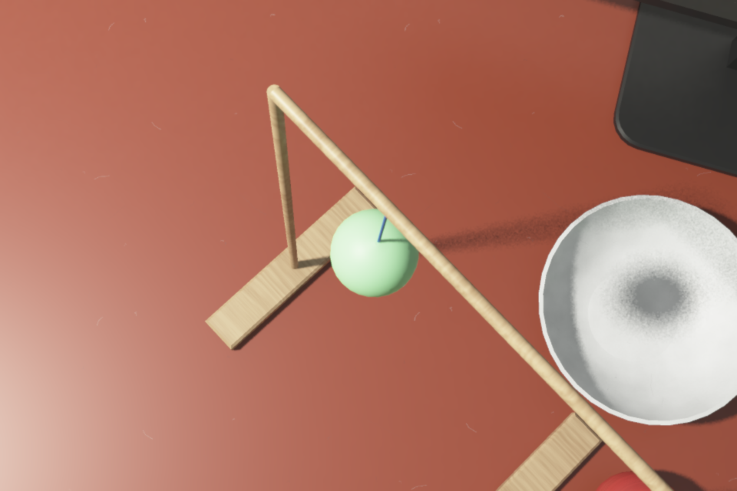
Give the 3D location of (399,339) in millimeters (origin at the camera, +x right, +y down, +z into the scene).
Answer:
(25, 74, 741)

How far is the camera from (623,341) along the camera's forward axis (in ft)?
2.450

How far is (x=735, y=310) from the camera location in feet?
2.398

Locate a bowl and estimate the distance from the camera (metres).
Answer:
(645, 309), 0.753 metres

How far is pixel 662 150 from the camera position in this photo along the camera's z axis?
778 mm

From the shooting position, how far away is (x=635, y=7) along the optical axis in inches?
32.11

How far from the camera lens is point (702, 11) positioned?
70.9 cm

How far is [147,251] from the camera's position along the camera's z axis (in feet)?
2.447

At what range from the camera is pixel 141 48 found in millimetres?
783

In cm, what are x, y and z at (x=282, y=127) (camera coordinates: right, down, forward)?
(-3.9, -5.3, 41.9)

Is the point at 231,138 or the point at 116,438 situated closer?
the point at 116,438

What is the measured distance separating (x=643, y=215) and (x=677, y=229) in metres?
0.030

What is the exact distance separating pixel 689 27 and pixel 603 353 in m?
0.293

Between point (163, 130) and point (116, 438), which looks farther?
point (163, 130)

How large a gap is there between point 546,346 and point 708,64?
281mm

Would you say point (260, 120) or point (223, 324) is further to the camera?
point (260, 120)

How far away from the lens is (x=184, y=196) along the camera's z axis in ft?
2.484

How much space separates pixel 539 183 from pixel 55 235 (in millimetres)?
393
